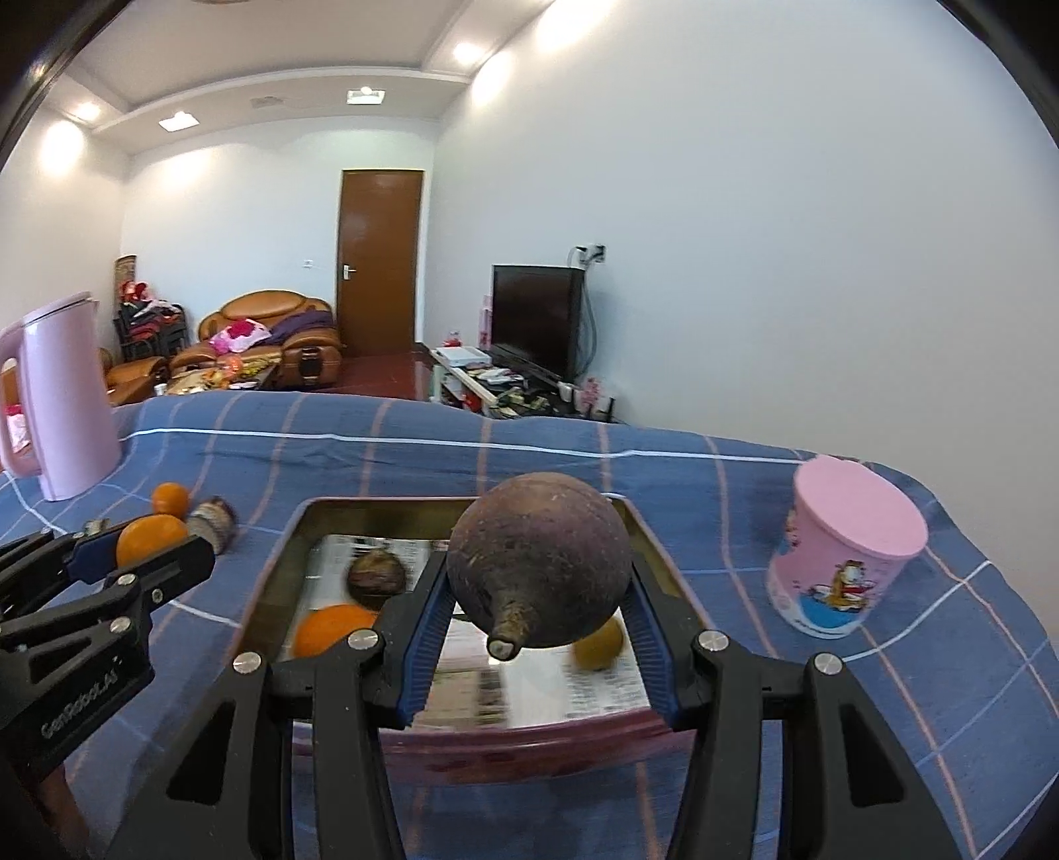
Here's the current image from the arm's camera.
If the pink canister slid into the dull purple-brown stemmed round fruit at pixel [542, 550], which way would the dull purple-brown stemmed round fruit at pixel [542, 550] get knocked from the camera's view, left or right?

Left

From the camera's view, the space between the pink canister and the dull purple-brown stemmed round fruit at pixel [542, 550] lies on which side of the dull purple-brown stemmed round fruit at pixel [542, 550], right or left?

Right

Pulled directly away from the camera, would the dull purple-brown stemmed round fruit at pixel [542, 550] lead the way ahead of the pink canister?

No

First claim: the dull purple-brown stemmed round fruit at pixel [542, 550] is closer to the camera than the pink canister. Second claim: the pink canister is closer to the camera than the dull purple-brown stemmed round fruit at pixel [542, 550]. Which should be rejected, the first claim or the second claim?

The second claim

